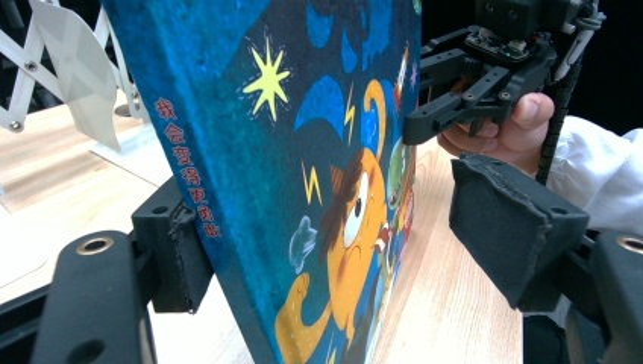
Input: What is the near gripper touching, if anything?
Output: Its left jaw appears to be against or very near the spine of the illustrated book, while its right jaw is clear of it.
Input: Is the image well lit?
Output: Yes, the scene is brightly lit, though the background at the top is dark.
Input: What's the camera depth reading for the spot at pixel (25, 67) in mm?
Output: 310 millimetres
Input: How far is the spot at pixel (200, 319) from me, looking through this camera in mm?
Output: 224 millimetres
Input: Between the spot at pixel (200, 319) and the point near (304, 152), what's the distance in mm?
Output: 191 millimetres
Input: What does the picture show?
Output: A dark blue illustrated book with an orange cartoon character stands upright on a wooden table between black gripper jaws, with another hand-held gripper at its far side.
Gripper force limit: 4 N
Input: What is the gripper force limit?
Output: The gripper force limit is 4 N.
